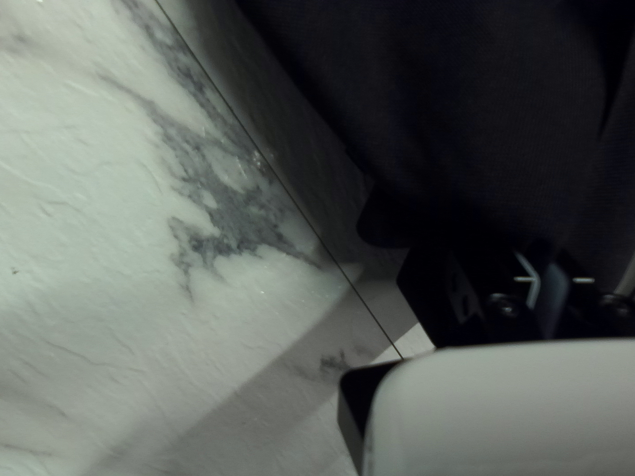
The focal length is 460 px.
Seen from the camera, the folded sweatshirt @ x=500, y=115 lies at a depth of thirteen centimetres.
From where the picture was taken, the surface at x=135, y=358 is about seventeen centimetres away.
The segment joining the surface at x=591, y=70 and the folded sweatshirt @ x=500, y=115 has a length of three centimetres.
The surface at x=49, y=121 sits fourteen centimetres from the camera.
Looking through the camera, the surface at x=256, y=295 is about nineteen centimetres away.
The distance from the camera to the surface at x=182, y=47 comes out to fifteen centimetres.
